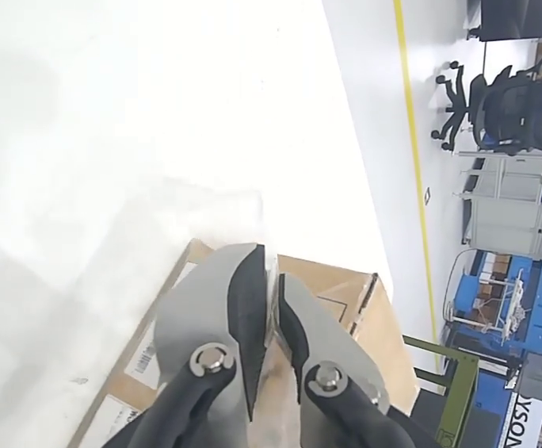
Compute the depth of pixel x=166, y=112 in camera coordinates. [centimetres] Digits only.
29
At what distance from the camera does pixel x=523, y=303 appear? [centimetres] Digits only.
445
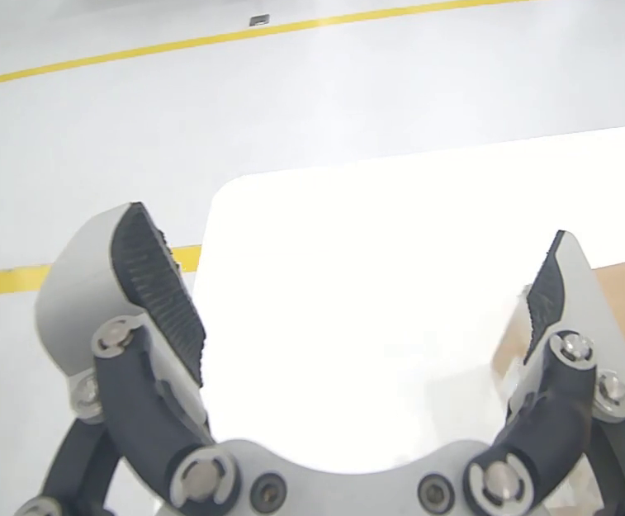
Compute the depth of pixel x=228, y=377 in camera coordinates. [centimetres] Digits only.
44
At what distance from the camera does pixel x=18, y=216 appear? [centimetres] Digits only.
159
